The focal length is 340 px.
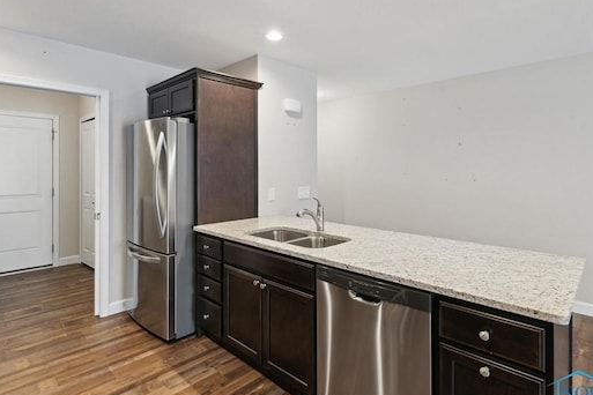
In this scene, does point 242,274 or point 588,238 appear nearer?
point 242,274

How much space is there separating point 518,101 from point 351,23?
2203 millimetres

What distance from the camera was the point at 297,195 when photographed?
3.70 metres

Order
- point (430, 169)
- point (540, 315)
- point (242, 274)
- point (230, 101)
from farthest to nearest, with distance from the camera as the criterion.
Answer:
1. point (430, 169)
2. point (230, 101)
3. point (242, 274)
4. point (540, 315)

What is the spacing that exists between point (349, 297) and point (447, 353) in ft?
1.62

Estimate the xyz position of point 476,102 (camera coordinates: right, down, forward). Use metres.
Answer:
(2.10, -1.11, 3.82)

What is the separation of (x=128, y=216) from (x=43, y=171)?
246cm

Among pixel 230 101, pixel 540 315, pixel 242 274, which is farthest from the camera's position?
pixel 230 101

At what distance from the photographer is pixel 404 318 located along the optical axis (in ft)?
4.92

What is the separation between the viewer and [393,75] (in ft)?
13.0

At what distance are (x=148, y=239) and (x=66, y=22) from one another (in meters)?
1.77

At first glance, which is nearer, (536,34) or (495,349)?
(495,349)

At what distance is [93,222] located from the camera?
15.5ft

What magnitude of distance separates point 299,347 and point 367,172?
3.38m

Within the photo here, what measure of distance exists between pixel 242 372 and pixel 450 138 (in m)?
3.41

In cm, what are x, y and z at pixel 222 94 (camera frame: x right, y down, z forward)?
(-64, -91, 294)

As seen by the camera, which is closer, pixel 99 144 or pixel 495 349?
pixel 495 349

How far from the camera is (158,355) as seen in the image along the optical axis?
2.64m

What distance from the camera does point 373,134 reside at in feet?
15.9

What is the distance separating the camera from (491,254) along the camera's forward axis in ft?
6.02

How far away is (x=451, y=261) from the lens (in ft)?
5.59

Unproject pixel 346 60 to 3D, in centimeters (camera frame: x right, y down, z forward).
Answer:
(52, -142, 341)

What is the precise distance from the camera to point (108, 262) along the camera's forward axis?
335cm
